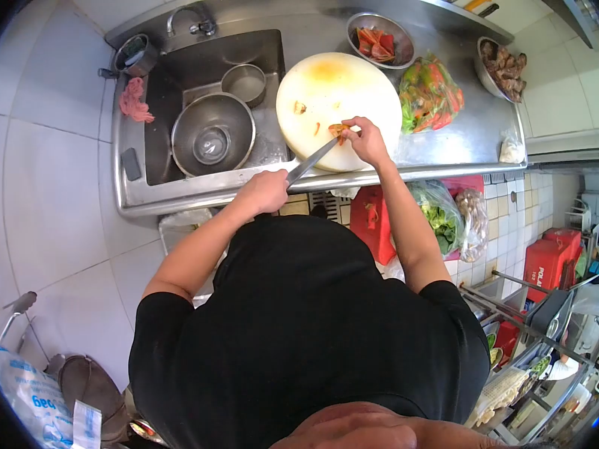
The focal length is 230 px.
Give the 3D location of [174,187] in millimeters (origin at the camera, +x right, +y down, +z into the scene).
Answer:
(-395, -111, 645)

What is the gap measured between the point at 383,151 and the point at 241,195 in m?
0.327

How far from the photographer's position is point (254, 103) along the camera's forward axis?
2.981 ft

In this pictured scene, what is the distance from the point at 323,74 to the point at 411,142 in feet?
1.218

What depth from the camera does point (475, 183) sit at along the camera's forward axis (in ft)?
3.123

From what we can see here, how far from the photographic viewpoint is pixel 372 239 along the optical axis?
104.9 cm

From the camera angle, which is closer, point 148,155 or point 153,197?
point 153,197

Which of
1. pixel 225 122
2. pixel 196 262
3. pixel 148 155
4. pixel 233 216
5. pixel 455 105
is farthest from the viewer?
pixel 225 122

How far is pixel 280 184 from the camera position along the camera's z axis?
44.2cm

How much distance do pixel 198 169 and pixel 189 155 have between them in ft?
0.275

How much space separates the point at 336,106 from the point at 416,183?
0.510 meters

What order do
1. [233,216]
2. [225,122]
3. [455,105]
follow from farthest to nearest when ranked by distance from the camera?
[225,122] → [455,105] → [233,216]

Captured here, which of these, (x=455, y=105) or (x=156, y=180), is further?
(x=156, y=180)

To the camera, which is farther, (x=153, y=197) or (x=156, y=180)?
(x=156, y=180)

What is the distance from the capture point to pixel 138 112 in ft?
1.881

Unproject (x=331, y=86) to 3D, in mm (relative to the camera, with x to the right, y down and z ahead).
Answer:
(87, -386, 563)

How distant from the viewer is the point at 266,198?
1.361 feet

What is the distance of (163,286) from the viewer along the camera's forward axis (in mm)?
321

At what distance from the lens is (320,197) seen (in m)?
1.520

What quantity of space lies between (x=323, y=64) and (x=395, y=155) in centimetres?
36.1

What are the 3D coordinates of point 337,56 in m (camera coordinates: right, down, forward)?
(0.109, -0.497, 0.545)

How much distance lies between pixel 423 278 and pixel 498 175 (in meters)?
2.207

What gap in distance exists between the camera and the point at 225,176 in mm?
660
